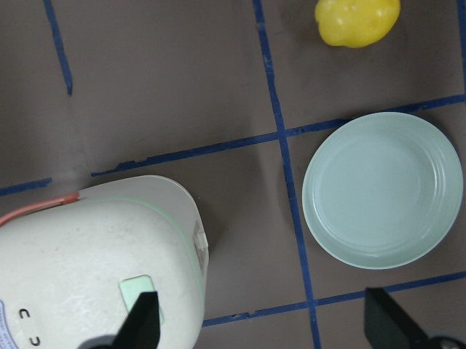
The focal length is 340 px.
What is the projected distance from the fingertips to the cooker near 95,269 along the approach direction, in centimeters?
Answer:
about 10 cm
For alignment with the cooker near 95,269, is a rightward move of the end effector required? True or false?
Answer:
false
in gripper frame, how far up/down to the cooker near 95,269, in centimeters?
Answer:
3 cm down
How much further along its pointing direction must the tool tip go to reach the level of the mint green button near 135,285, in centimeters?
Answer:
about 10 cm
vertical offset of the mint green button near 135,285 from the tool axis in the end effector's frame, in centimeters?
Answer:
4 cm down
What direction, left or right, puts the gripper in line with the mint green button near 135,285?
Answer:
left
